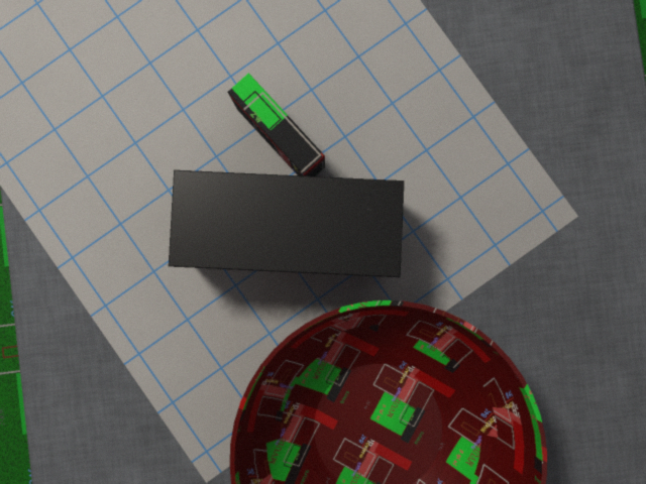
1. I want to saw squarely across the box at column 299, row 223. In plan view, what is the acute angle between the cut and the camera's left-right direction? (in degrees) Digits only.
84
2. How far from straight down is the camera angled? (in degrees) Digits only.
2
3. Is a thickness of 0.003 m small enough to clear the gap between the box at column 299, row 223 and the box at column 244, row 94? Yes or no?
Yes.
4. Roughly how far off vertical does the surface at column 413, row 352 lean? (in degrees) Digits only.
47
